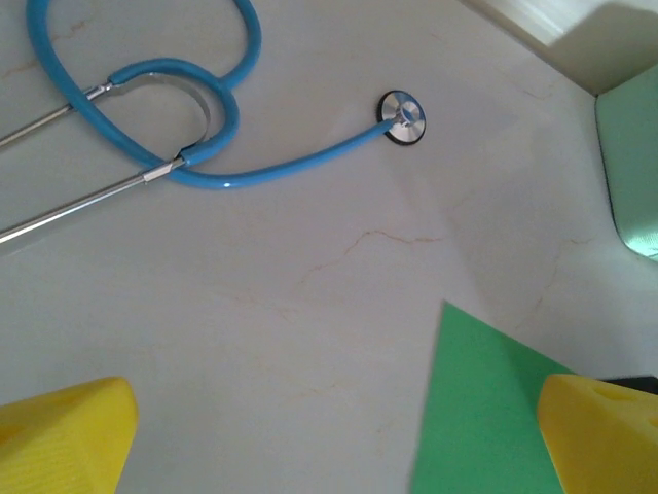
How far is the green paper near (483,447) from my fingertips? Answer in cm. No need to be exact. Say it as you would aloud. twenty-five centimetres
